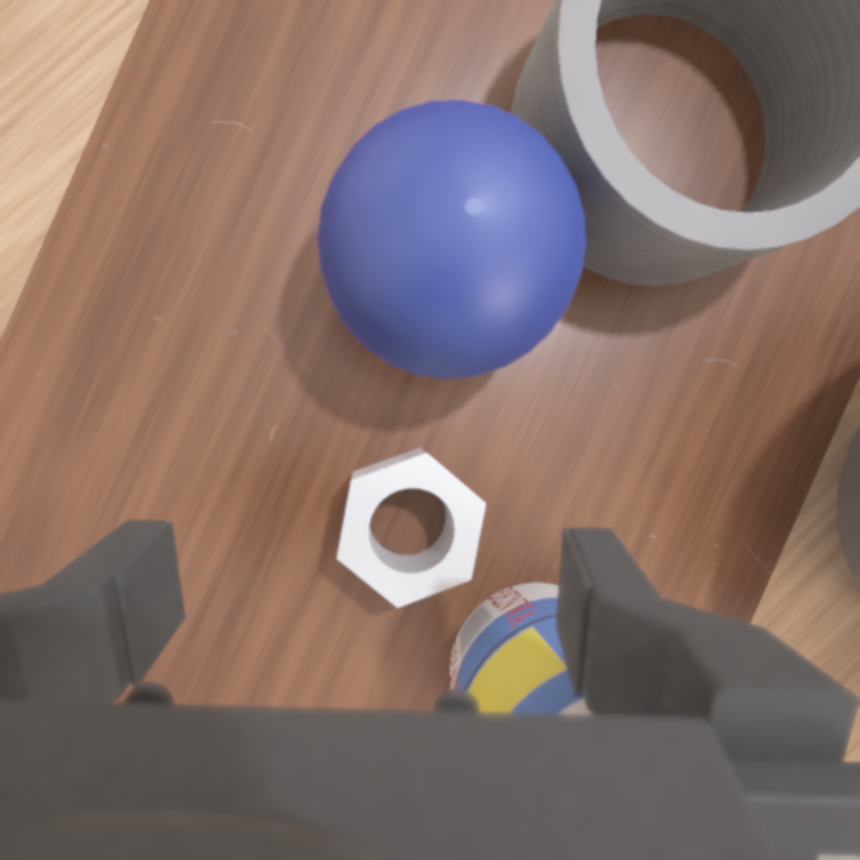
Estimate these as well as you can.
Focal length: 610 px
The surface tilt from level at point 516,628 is 85°.
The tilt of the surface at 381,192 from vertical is 54°.
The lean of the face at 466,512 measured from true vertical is 90°.
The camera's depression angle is 83°.
